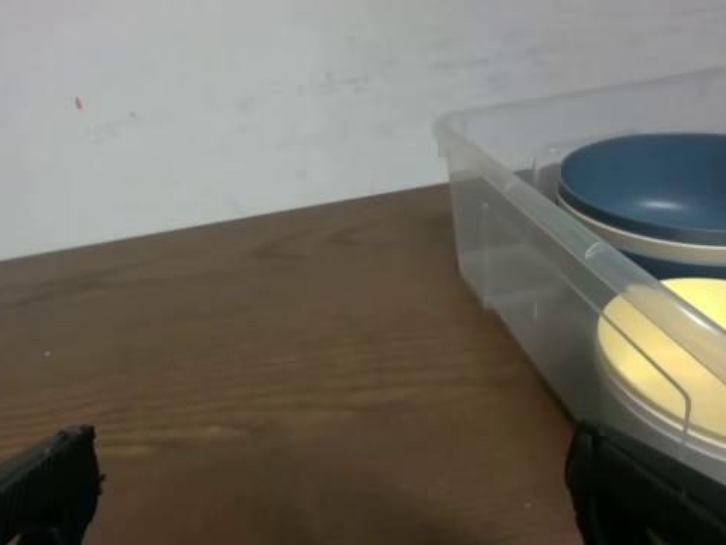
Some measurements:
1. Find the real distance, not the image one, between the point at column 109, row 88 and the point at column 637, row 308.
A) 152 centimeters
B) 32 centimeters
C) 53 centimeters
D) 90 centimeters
C
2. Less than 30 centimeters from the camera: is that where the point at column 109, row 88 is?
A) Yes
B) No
B
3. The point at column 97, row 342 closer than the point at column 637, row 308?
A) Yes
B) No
B
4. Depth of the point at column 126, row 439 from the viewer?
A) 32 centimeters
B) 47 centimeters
A
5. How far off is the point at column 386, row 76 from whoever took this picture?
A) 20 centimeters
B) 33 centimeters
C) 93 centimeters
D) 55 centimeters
D
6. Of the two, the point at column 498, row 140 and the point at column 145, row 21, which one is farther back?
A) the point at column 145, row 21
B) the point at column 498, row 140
A
